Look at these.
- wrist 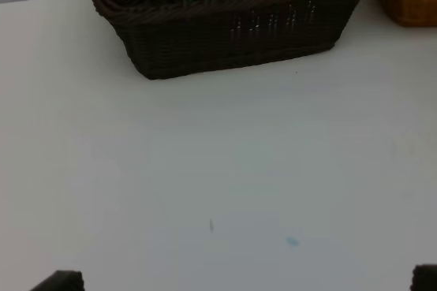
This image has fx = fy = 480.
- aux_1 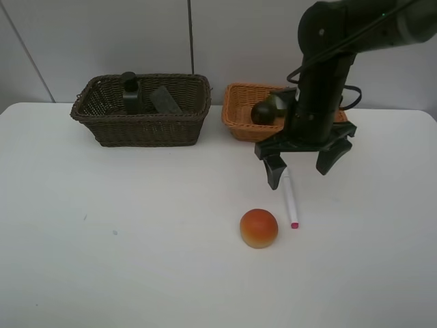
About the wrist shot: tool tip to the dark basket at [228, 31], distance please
My estimate: 0.417 meters.
